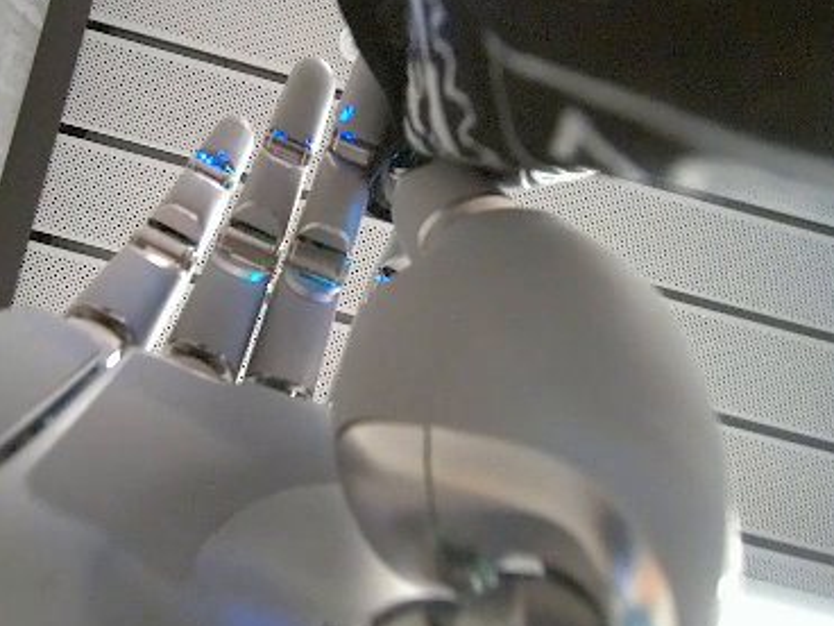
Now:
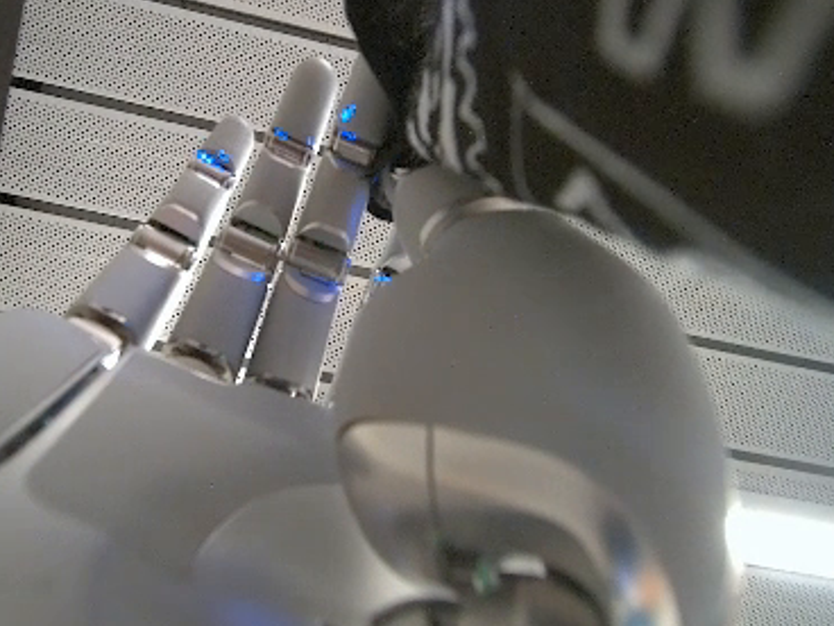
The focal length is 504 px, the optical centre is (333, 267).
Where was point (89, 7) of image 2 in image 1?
[138, 63]
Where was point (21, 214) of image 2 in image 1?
[56, 253]
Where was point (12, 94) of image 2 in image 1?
[58, 139]
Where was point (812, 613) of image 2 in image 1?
out of view
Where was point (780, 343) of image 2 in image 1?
[819, 428]
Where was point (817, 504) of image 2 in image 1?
out of view
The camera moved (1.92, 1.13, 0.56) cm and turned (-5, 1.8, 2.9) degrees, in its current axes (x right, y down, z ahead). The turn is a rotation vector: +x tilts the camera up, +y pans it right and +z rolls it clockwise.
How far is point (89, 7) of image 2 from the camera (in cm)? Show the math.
Same point in image 1: (138, 63)
Lens distortion: small, but non-square pixels can throw off triangulation
Estimated depth ≈ 94.0 cm
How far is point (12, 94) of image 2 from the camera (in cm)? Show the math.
Same point in image 1: (58, 139)
Lens distortion: small, but non-square pixels can throw off triangulation
Estimated depth ≈ 93.4 cm
